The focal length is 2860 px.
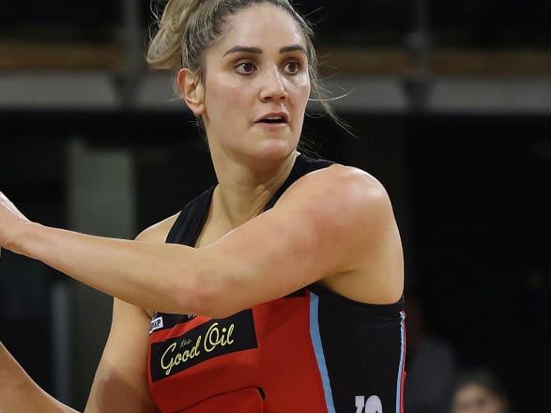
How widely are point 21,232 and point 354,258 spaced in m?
0.50

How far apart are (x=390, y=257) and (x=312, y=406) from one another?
0.26 m

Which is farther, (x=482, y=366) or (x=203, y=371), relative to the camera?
(x=482, y=366)

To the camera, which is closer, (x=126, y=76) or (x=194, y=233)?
(x=194, y=233)

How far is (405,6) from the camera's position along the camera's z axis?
52.4 feet

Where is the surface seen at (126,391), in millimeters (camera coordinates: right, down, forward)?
(-249, 310, 4772)

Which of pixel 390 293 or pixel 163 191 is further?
pixel 163 191

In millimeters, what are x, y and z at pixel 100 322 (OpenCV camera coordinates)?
(-1079, 717, 17666)

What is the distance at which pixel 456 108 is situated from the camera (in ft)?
53.1

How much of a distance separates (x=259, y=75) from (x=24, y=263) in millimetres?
13730

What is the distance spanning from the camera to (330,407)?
13.9 feet

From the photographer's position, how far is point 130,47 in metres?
14.8

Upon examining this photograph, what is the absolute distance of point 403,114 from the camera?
1616cm

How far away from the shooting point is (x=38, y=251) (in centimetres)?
406

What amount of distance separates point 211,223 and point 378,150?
14563mm

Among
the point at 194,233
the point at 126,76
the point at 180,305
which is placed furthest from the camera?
the point at 126,76

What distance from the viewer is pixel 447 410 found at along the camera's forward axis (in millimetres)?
14743

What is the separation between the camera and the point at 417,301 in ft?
58.4

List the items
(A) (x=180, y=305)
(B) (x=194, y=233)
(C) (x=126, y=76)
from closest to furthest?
(A) (x=180, y=305), (B) (x=194, y=233), (C) (x=126, y=76)

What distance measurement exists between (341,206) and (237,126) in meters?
0.27

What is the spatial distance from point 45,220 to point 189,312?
1419 centimetres

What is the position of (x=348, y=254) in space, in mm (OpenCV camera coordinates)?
(107, 71, 4199)

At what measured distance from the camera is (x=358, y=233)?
420 centimetres
